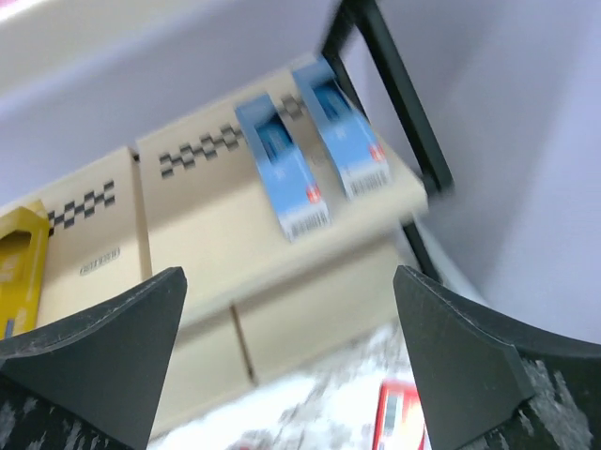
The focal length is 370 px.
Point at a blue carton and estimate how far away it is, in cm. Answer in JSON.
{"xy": [288, 182], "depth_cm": 27.8}
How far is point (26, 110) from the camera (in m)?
0.447
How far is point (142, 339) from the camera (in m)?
0.110
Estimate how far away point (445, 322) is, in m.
0.097
